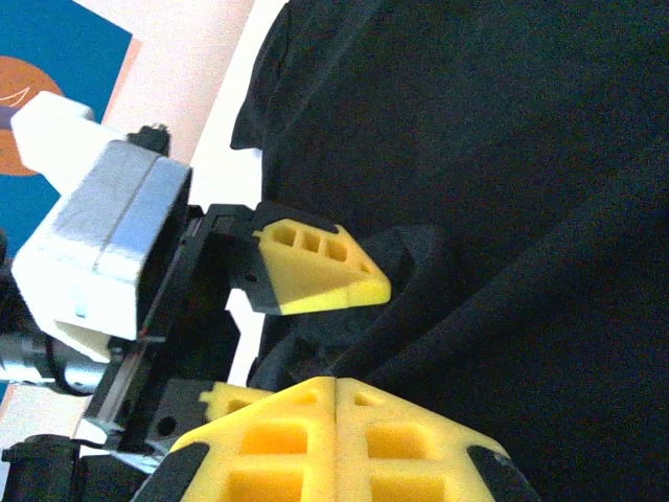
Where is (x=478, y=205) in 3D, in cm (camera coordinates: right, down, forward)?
(8.5, -2.6, 23.8)

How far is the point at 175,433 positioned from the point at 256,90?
41.5cm

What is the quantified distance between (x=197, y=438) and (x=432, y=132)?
0.259 meters

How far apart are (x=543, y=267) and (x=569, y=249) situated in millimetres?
14

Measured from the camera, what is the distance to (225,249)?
18.3 centimetres

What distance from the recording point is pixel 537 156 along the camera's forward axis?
0.220 m

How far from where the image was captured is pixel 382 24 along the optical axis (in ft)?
1.117

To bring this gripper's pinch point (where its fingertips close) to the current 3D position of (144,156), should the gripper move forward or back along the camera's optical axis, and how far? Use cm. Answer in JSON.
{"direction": "forward", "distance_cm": 2.4}

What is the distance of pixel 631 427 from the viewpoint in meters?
0.160

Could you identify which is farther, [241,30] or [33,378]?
[241,30]

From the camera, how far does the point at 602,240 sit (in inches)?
7.04

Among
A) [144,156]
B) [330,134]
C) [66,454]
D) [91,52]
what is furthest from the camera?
[91,52]

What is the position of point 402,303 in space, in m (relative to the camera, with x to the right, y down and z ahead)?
(0.037, 0.028, 0.216)

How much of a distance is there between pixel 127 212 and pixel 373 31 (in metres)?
0.307

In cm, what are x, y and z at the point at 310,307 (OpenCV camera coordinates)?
(-1.1, 2.8, 20.5)

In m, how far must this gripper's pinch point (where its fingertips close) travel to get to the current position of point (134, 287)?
0.061

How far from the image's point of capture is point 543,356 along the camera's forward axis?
0.190 metres

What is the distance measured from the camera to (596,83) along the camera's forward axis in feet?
0.678

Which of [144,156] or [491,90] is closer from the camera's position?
[144,156]

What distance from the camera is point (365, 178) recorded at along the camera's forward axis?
1.036 feet

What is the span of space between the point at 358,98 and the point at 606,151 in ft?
0.656

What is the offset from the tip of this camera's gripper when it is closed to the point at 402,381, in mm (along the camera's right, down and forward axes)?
(36, 35, 123)

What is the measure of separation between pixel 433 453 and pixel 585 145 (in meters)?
0.198

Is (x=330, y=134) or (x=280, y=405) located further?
(x=330, y=134)

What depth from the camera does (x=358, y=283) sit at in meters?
0.185

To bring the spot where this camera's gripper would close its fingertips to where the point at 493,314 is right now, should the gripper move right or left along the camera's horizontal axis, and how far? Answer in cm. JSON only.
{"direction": "right", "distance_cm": 7.8}

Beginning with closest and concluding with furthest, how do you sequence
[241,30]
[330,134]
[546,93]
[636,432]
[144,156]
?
[144,156], [636,432], [546,93], [330,134], [241,30]
